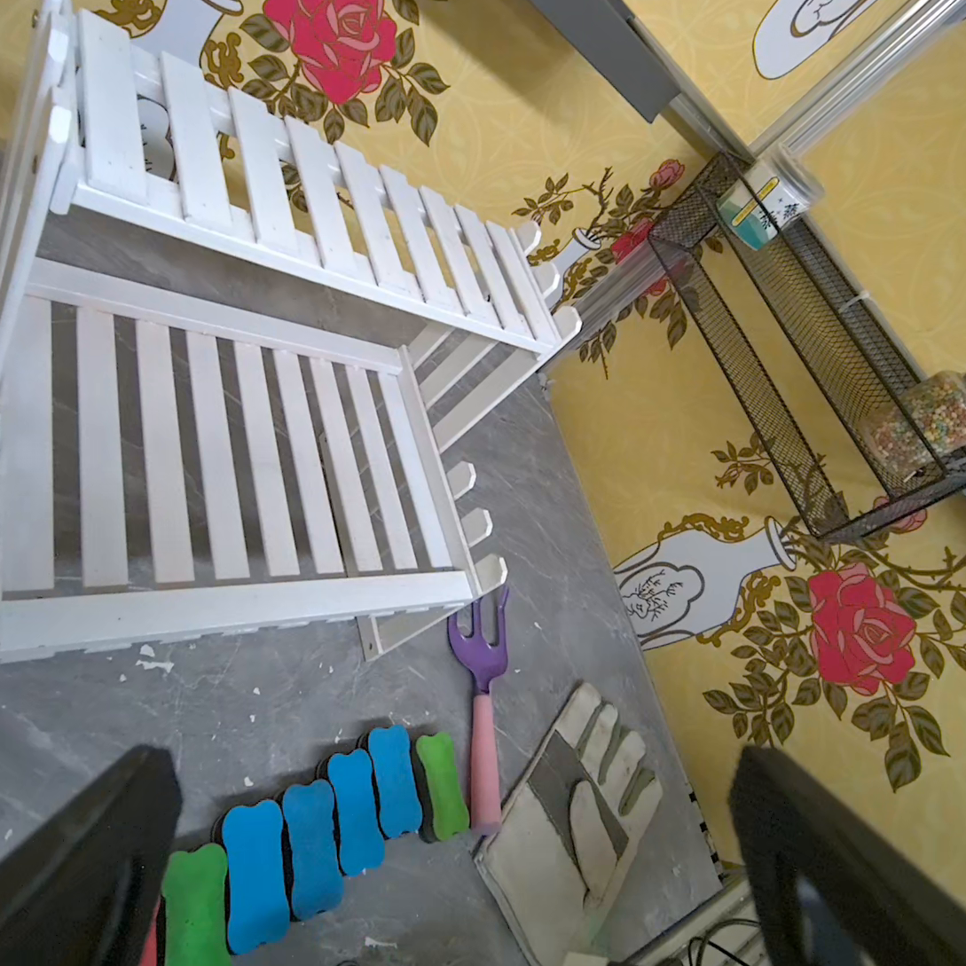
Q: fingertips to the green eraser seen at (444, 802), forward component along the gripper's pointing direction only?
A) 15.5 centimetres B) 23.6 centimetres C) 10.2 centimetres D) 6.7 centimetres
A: B
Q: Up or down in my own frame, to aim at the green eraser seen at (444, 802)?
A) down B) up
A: A
